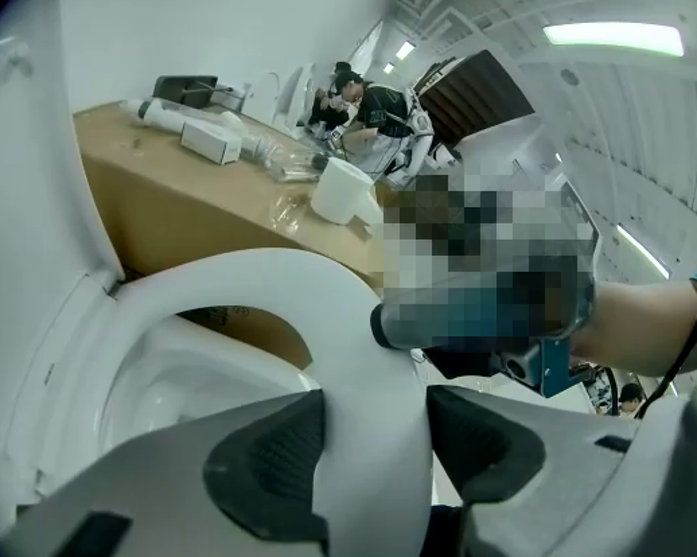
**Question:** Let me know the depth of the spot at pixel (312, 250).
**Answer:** Roughly 30.7 centimetres.

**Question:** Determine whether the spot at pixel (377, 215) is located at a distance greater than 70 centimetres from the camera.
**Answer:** No.

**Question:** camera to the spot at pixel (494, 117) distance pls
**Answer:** Roughly 260.6 centimetres.

